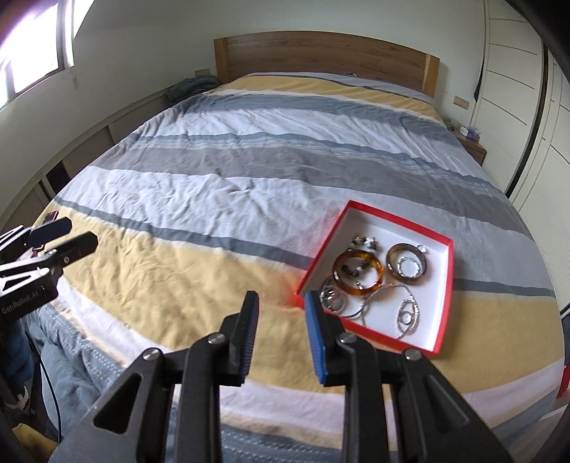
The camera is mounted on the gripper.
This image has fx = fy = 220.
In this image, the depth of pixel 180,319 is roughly 10.2 inches.
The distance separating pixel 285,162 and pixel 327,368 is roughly 19.6 inches.
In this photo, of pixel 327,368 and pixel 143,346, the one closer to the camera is pixel 327,368.
